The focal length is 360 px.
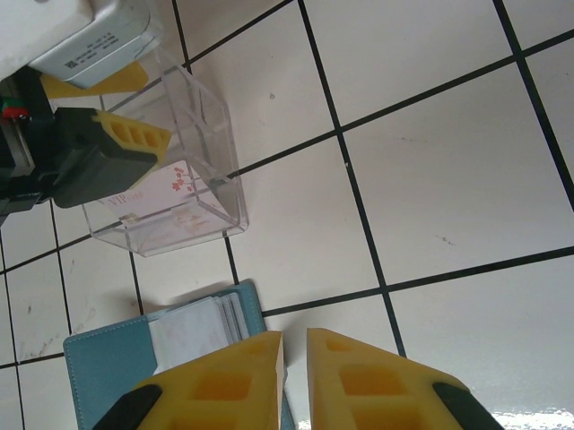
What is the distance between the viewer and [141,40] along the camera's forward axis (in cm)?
13.3

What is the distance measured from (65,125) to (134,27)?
2.08 inches

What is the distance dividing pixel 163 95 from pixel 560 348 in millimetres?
307

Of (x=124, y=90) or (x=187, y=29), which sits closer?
(x=124, y=90)

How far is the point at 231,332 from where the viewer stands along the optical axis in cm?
24.0

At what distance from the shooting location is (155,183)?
0.768 ft

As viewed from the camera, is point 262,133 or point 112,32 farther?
point 262,133

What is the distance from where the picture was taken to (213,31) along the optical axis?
0.876ft

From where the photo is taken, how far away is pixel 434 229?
19.4 cm

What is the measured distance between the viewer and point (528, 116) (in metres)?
0.176

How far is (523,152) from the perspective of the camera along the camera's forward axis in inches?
6.96

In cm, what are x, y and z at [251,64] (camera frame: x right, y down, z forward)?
(-2.5, -11.0, 25.1)

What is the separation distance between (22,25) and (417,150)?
0.592 feet

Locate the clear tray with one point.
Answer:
[169, 192]

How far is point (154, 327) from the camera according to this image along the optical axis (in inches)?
10.85

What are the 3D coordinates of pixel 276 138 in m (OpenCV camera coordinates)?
(-0.007, -0.054, 0.240)

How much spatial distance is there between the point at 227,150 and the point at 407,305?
0.159m

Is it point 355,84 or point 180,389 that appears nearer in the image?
point 180,389
